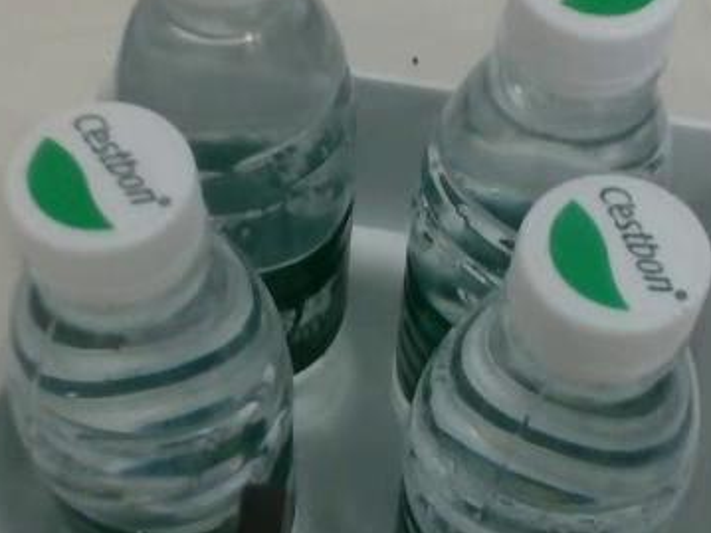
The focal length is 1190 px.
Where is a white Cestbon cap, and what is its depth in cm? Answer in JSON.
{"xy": [609, 278], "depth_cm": 18.6}
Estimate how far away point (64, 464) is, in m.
0.242
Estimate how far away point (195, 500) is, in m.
0.251
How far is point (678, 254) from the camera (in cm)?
18.9
